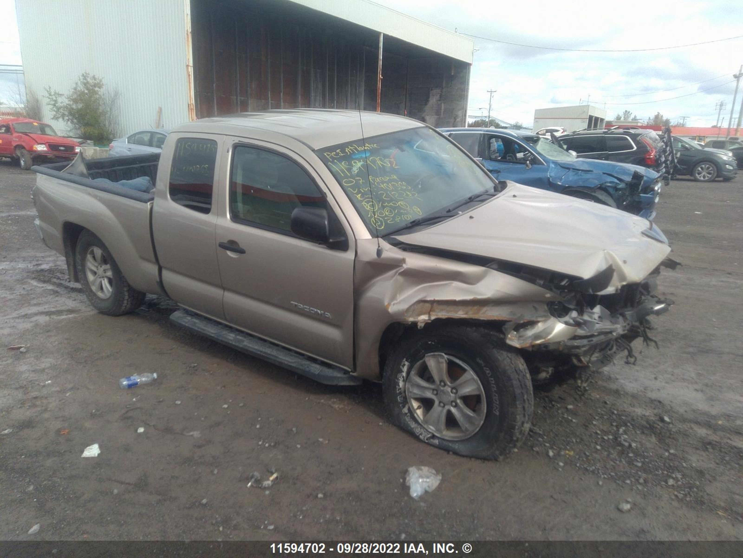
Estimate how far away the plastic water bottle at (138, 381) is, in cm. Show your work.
Endpoints: (119, 385), (157, 374)
True size ≈ 30.1 cm
Apparent size = √((157 − 119)² + (385 − 374)²) = 40 px
Focal length ≈ 550 px
Depth = focal length × true size ÷ apparent size = 550 × 30.1 ÷ 40 = 413.9 cm
